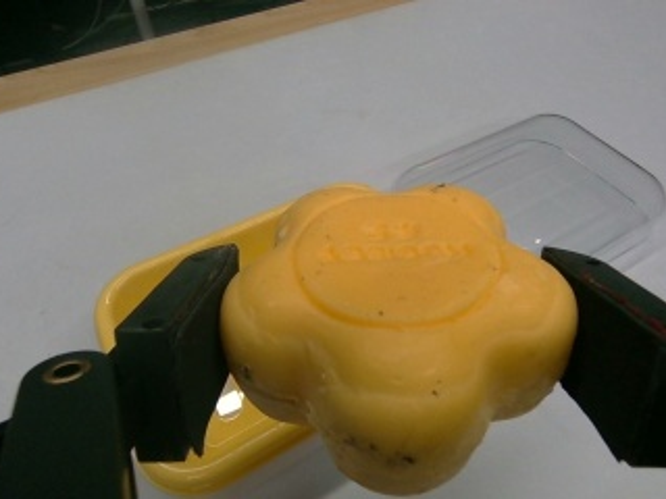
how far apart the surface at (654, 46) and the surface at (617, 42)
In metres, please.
0.03 metres

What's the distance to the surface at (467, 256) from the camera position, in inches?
3 inches

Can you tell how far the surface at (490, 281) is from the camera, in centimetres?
7 centimetres

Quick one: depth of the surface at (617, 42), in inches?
14 inches

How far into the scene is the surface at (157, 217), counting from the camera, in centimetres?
25 centimetres

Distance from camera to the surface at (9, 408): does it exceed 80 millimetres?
Yes

